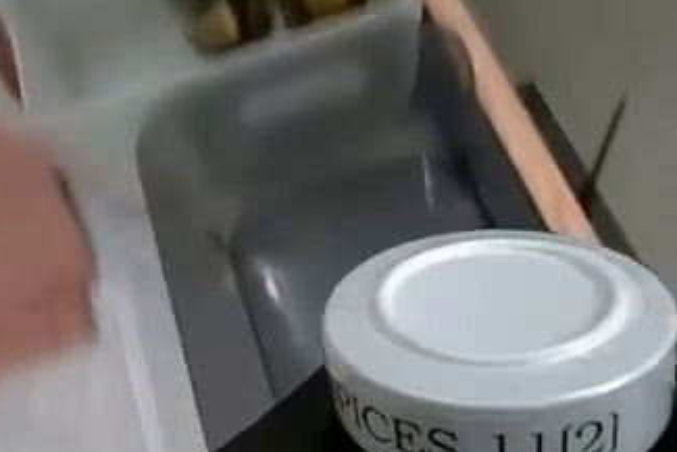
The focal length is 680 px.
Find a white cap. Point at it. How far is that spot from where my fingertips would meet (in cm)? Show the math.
Where the fingertips would meet: at (505, 390), depth ~ 10.9 cm
White cap: at (500, 332), depth ~ 7.7 cm
Forward = object depth - fingertip depth = 7.7 - 10.9 = -3.2 cm
Right of the fingertips ~ -0.4 cm
Down from the fingertips ~ -1.2 cm
Distance = sqrt(forward**2 + right**2 + down**2) = sqrt((-3.2)**2 + (-0.4)**2 + (-1.2)**2) = 3.4 cm
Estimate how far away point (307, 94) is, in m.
0.294
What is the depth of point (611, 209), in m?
1.303
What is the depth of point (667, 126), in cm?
138.7
